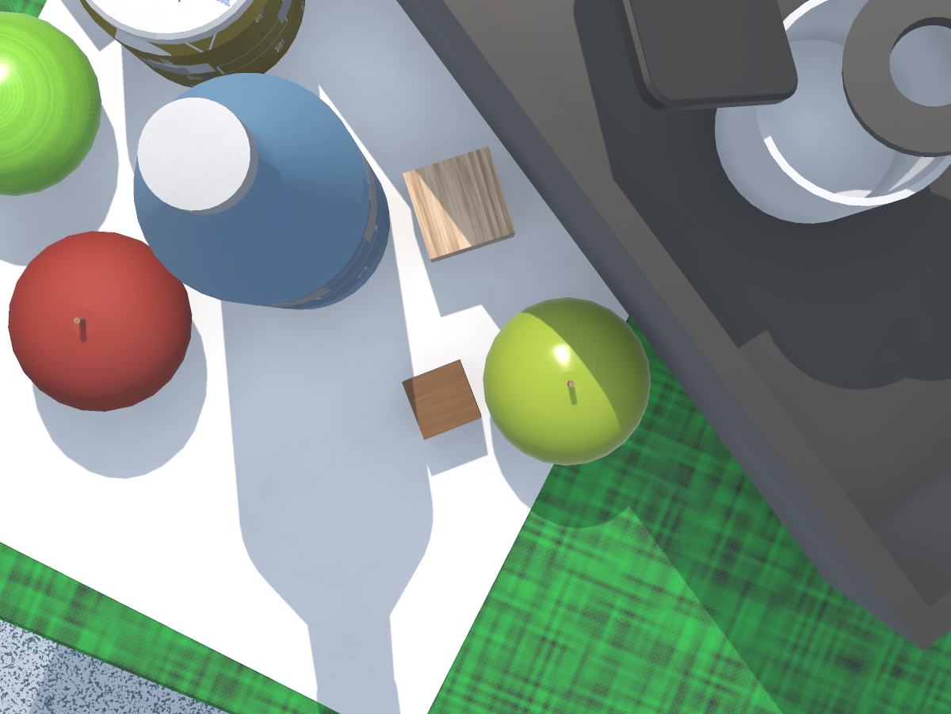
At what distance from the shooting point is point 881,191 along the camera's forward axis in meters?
0.737

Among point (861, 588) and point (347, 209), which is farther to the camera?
point (861, 588)

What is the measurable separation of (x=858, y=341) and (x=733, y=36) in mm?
186

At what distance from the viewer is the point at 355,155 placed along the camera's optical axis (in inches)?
23.20

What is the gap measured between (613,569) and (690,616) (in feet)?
0.129

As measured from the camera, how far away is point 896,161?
2.492 feet

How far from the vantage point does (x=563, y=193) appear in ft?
2.222

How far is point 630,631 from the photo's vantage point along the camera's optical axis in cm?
78.1

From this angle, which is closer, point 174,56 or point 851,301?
point 174,56

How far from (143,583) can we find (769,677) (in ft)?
0.903

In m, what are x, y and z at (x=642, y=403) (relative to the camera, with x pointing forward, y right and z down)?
(0.732, 0.068, 0.019)

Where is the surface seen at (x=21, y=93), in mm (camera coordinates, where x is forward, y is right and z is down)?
(709, -179, -104)

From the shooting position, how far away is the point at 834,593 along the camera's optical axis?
2.563 ft

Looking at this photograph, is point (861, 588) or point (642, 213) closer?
point (861, 588)

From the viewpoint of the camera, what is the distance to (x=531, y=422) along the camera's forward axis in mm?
721

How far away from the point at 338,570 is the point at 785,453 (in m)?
0.245

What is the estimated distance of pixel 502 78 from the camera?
607mm
